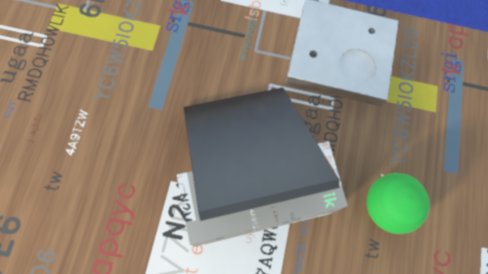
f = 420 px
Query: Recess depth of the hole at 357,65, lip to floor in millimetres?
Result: Around 4 mm.
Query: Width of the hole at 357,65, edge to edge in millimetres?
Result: Around 31 mm.
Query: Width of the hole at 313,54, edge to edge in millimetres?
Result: Around 7 mm.
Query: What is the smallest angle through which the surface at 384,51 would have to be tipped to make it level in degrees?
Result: Around 0°.
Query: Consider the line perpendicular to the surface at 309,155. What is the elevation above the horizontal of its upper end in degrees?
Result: Around 49°.
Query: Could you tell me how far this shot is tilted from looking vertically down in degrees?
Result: Around 16°.
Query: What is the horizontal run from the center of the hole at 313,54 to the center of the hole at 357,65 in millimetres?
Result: Around 37 mm.
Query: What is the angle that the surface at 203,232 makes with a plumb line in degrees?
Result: Around 90°.
